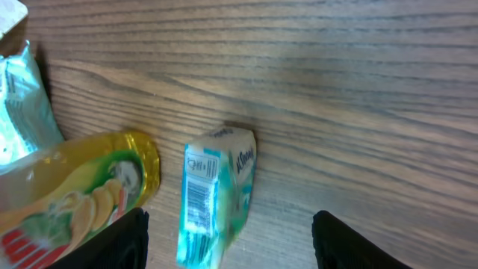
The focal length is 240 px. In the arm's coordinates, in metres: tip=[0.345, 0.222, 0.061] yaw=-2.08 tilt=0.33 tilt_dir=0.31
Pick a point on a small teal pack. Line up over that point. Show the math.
Small teal pack: at (216, 195)
Going straight down, the gripper lands at: (263, 164)
Offset right in the picture ≈ -0.014 m
Offset up in the picture ≈ 0.001 m
Picture right, in the arm's axes = (cos(yaw), sin(yaw)) = (cos(-2.08), sin(-2.08)) = (-0.487, -0.873)
Picture up, in the arm's axes = (-sin(yaw), cos(yaw)) = (0.873, -0.487)
Move = offset right × picture right + offset up × picture up = -0.014 × (-0.487, -0.873) + 0.001 × (0.873, -0.487) = (0.008, 0.012) m
Goal = tip + move = (0.345, 0.222) + (0.008, 0.012) = (0.353, 0.234) m
Distance to move = √(0.008² + 0.012²) = 0.014 m
Lined up already (within 0.02 m)? 0.014 < 0.02, so yes
